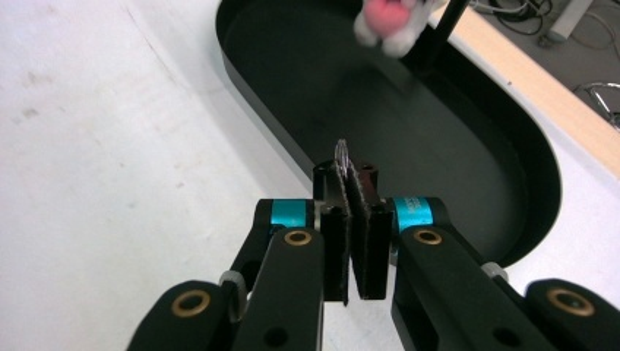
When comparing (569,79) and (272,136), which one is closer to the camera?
(272,136)

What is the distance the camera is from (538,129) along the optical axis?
0.226 metres

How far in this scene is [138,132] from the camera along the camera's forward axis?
233 mm

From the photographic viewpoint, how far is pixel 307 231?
0.074 meters

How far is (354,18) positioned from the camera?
296mm

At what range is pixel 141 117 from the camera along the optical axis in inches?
9.36

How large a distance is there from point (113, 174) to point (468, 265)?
0.229m

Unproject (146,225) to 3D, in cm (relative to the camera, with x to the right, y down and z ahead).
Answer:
(-10.6, 3.3, 20.6)

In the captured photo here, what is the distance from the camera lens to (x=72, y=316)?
18.1cm

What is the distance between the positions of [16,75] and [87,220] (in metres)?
0.140

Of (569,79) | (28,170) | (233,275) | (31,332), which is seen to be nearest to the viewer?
(233,275)

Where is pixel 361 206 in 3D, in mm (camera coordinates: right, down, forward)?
(14, 8, 83)

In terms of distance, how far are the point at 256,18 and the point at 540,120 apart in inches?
10.40

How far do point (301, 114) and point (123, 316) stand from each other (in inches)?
6.96

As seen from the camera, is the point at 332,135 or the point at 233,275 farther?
the point at 332,135

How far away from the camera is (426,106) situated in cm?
26.2

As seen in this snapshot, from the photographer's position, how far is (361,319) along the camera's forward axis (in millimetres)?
194
